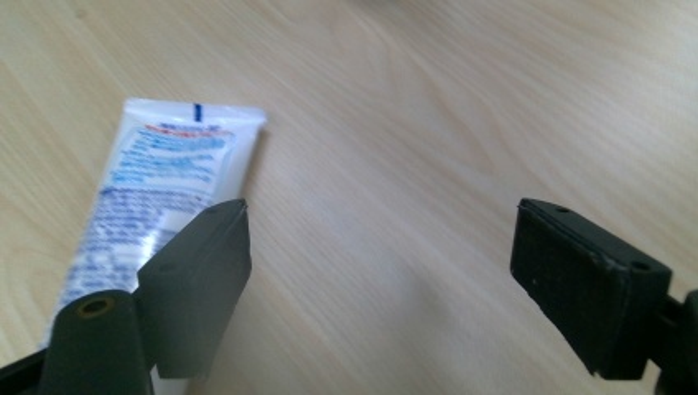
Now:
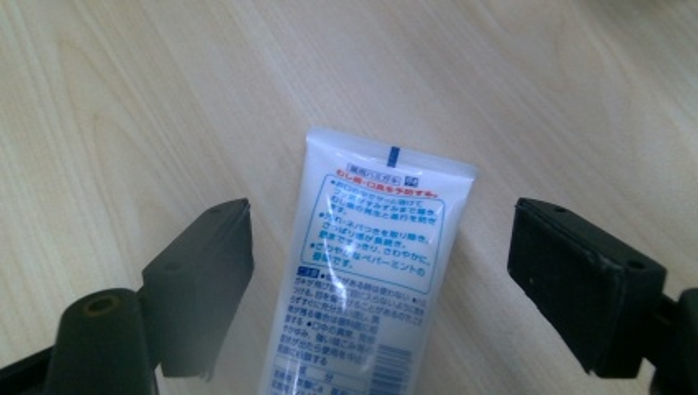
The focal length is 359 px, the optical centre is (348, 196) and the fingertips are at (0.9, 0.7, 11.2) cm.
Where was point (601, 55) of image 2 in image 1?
[365, 30]
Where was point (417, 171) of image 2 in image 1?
[218, 121]
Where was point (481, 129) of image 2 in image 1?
[277, 89]
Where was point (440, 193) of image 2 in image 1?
[234, 130]
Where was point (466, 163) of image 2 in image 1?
[257, 108]
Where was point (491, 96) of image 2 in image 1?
[283, 65]
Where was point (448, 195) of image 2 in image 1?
[240, 131]
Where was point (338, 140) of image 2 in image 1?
[151, 106]
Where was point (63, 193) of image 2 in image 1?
out of view
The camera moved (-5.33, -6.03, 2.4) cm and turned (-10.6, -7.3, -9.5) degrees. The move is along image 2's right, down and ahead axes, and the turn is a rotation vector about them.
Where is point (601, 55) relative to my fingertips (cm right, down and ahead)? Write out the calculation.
Match in image 1: (365, 30)
Lens distortion: small
Without the rotation = (365, 30) rotated by (10.6, 7.3, 9.5) degrees = (453, -54)
Parallax in x = 453 - 601 = -148 px
Pixels from centre = 453 - 348 = 105 px
Depth = (focal length * move right - pixels from centre * move ahead) / parallax = (359 * (-5.33) - 105 * 2.4) / (-148) = (-1913.47 - 252) / (-148) = -2165.47 / (-148) = 14.6 cm
Right of the camera = (x - centre x) * depth / focal length = (601 - 348) * 14.6 / 359 = 10.3 cm
Down from the camera = (y - centre y) * depth / focal length = (55 - 196) * 14.6 / 359 = -5.7 cm
From the fingertips = (right, down, depth) - fingertips = (10.3, -5.7, 14.6) - (0.9, 0.7, 11.2) = (9.4, -6.4, 3.4) cm
Between the fingers? no
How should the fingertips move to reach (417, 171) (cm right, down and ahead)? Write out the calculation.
Match in image 1: (218, 121)
Lens distortion: small
Without the rotation = (218, 121) rotated by (10.6, 7.3, 9.5) degrees = (281, 35)
Parallax in x = 281 - 417 = -136 px
Pixels from centre = 281 - 348 = -67 px
Depth = (focal length * move right - pixels from centre * move ahead) / parallax = (359 * (-5.33) - (-67) * 2.4) / (-136) = (-1913.47 - (-160.8)) / (-136) = -1752.67 / (-136) = 12.9 cm
Right of the camera = (x - centre x) * depth / focal length = (417 - 348) * 12.9 / 359 = 2.5 cm
Down from the camera = (y - centre y) * depth / focal length = (171 - 196) * 12.9 / 359 = -0.9 cm
From the fingertips = (right, down, depth) - fingertips = (2.5, -0.9, 12.9) - (0.9, 0.7, 11.2) = (1.6, -1.6, 1.7) cm
Between the fingers? no
